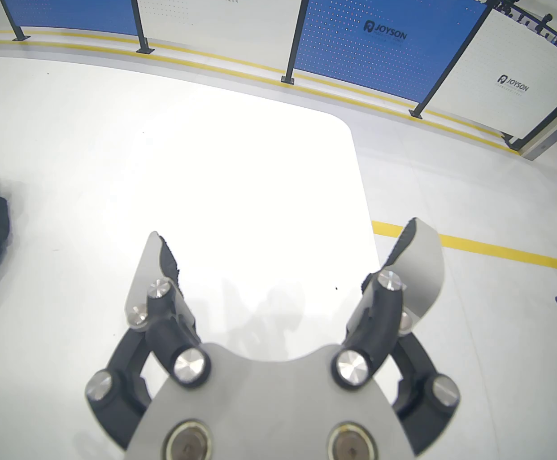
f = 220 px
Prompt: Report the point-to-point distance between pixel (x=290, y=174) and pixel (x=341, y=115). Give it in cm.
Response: Best guess: 203.8 cm.

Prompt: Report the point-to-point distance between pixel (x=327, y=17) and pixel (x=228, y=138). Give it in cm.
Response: Best guess: 226.1 cm.

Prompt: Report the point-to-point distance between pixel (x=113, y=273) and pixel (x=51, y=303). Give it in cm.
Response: Best guess: 5.4 cm.

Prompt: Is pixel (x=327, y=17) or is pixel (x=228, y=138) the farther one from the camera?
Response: Pixel (x=327, y=17) is farther.

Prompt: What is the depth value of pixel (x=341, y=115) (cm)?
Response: Maybe 197.9 cm.

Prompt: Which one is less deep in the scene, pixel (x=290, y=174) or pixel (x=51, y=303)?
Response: It's pixel (x=51, y=303).

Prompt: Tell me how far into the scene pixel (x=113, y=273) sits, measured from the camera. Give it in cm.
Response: 19.6 cm, roughly.

